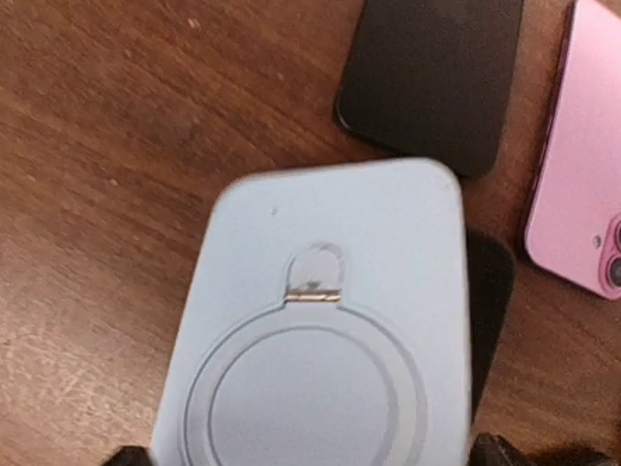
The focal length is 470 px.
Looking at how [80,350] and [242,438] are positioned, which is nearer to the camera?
[242,438]

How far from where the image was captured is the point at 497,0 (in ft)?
0.625

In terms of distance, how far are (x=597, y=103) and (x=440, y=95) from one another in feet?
0.287

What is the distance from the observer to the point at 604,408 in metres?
0.199

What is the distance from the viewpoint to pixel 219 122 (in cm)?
17.4

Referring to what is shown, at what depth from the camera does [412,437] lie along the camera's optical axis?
10.7cm

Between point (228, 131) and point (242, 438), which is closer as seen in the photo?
point (242, 438)

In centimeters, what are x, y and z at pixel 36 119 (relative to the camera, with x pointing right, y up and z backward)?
(-10.8, 4.4, -16.2)

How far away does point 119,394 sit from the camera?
0.541 feet

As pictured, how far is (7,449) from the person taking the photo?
0.512ft

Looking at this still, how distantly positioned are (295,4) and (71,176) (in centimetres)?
11.3

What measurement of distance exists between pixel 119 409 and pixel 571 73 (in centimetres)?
24.6

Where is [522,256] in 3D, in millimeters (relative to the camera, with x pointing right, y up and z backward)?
(91, -10, -191)

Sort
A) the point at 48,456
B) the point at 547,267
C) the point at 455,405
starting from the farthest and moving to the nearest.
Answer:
the point at 547,267 > the point at 48,456 > the point at 455,405

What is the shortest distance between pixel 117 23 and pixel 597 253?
0.762 feet

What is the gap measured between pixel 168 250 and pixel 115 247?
0.067 ft

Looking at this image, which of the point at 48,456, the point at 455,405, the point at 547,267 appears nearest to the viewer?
the point at 455,405

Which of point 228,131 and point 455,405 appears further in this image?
point 228,131

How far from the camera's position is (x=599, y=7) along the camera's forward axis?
19.9 centimetres

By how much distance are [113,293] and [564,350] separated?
19.6 centimetres

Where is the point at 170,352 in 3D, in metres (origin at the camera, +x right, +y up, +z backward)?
(-0.052, -0.045, -0.169)

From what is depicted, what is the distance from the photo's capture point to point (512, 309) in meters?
0.190

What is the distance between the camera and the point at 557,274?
18.8 cm
